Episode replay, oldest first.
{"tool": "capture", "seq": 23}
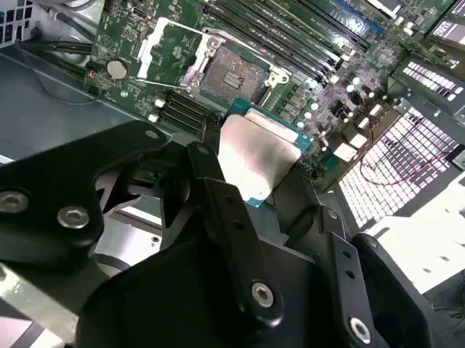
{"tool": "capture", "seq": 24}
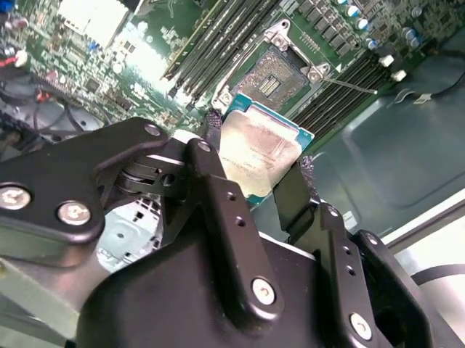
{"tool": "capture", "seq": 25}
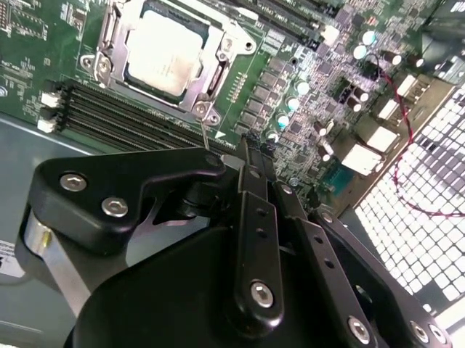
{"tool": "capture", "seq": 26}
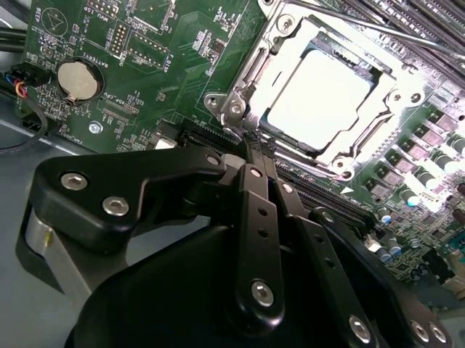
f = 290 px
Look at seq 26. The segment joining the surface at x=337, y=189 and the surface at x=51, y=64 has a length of 17.9 cm.
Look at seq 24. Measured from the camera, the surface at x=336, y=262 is 8.5 cm away.
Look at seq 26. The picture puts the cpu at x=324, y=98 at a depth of 14.7 cm.
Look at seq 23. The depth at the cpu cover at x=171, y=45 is 29.2 cm.
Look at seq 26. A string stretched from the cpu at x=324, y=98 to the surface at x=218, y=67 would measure 5.6 cm.
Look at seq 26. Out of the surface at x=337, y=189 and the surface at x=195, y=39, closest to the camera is the surface at x=195, y=39.
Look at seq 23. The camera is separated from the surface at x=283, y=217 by 14.1 cm.
